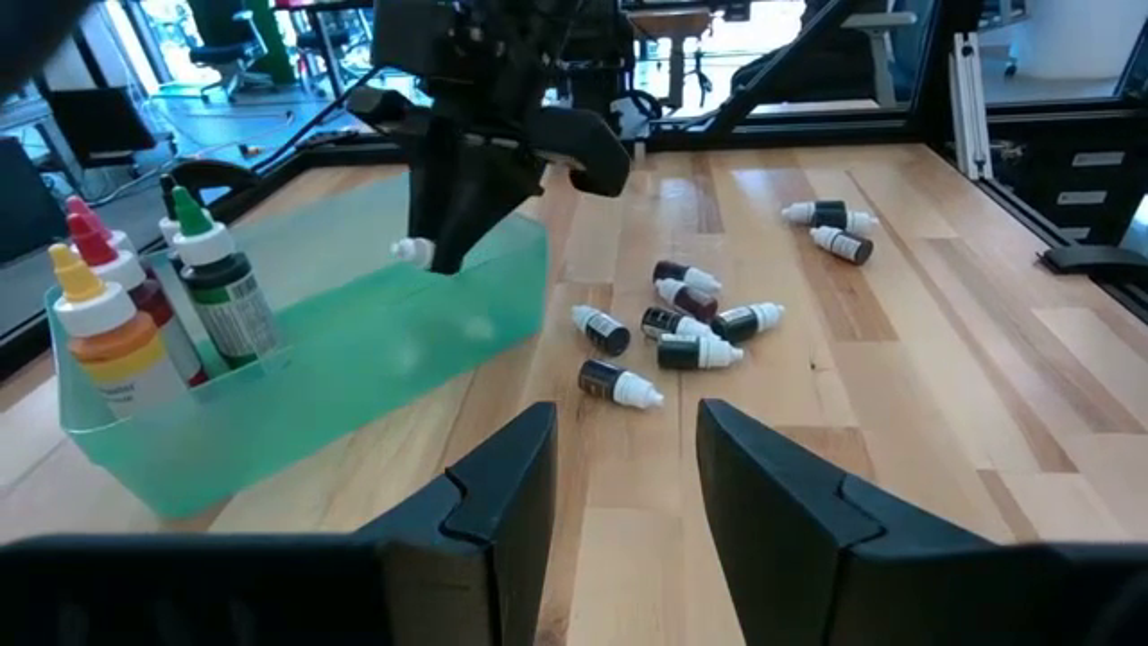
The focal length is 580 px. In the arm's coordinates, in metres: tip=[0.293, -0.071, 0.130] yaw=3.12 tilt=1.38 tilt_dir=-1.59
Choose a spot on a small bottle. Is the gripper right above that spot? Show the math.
Small bottle: pixel (607, 379)
Going straight down, the gripper lands: below the image
Offset right in the image ≈ 0.001 m
Offset up in the image ≈ 0.170 m
Image right, in the arm's axes = (cos(yaw), sin(yaw)) = (cos(3.12), sin(3.12)) = (-1.000, 0.022)
Image up, in the arm's axes = (-sin(yaw), cos(yaw)) = (-0.022, -1.000)
Move = offset right × image right + offset up × image up = 0.001 × (-1.000, 0.022) + 0.170 × (-0.022, -1.000) = (-0.005, -0.170) m
Target = tip + move = (0.293, -0.071) + (-0.005, -0.170) = (0.288, -0.241) m
Distance to move = √((-0.005)² + (-0.170)²) = 0.170 m
Lined up (within 0.02 m)? 0.170 ≥ 0.02, so no
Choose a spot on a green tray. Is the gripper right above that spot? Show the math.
Green tray: pixel (391, 325)
Going straight down, the gripper lands: below the image
Offset right in the image ≈ -0.110 m
Offset up in the image ≈ 0.177 m
Image right, in the arm's axes = (cos(yaw), sin(yaw)) = (cos(3.12), sin(3.12)) = (-1.000, 0.022)
Image up, in the arm's axes = (-sin(yaw), cos(yaw)) = (-0.022, -1.000)
Move = offset right × image right + offset up × image up = -0.110 × (-1.000, 0.022) + 0.177 × (-0.022, -1.000) = (0.106, -0.179) m
Target = tip + move = (0.293, -0.071) + (0.106, -0.179) = (0.399, -0.250) m
Distance to move = √(0.106² + (-0.179)²) = 0.208 m
Lined up (within 0.02 m)? 0.208 ≥ 0.02, so no
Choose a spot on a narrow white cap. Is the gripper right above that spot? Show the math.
Narrow white cap: pixel (94, 316)
Going straight down, the gripper lands: below the image
Offset right in the image ≈ -0.231 m
Offset up in the image ≈ 0.142 m
Image right, in the arm's axes = (cos(yaw), sin(yaw)) = (cos(3.12), sin(3.12)) = (-1.000, 0.022)
Image up, in the arm's axes = (-sin(yaw), cos(yaw)) = (-0.022, -1.000)
Move = offset right × image right + offset up × image up = -0.231 × (-1.000, 0.022) + 0.142 × (-0.022, -1.000) = (0.228, -0.147) m
Target = tip + move = (0.293, -0.071) + (0.228, -0.147) = (0.521, -0.218) m
Distance to move = √(0.228² + (-0.147)²) = 0.271 m
Lined up (within 0.02 m)? 0.271 ≥ 0.02, so no
